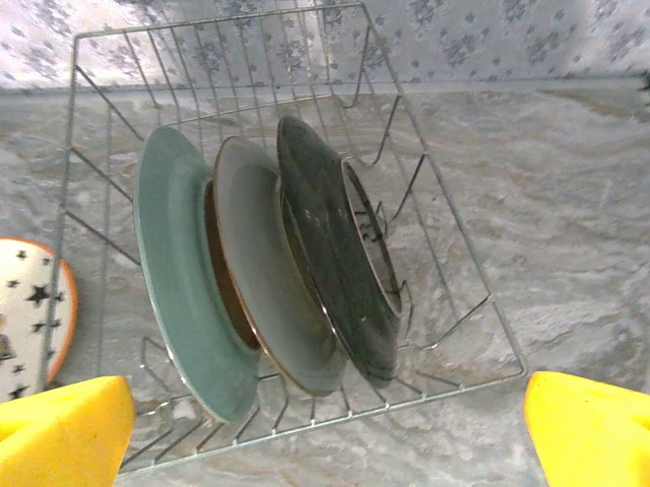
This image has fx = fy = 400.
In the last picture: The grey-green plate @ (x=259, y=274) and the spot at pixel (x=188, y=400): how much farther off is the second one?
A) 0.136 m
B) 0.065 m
A
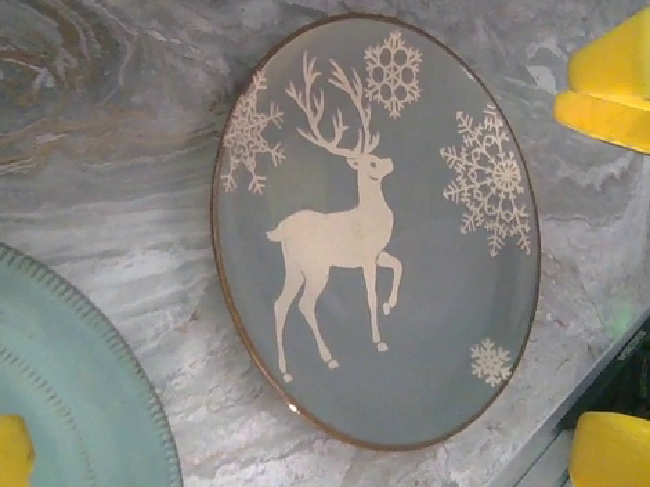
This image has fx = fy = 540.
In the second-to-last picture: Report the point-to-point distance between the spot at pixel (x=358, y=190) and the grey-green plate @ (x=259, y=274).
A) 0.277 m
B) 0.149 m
B
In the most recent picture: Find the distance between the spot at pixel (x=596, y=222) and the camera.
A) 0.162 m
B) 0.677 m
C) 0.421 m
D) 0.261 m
C
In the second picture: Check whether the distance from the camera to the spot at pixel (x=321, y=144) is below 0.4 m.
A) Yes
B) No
A
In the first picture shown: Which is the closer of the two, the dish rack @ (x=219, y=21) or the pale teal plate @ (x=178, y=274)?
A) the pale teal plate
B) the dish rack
A
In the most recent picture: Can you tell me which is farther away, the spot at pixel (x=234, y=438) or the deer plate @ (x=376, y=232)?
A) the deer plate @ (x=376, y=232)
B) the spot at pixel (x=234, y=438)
A
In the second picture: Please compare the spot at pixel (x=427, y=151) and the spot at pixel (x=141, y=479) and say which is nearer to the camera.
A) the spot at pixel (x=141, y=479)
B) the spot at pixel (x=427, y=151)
A
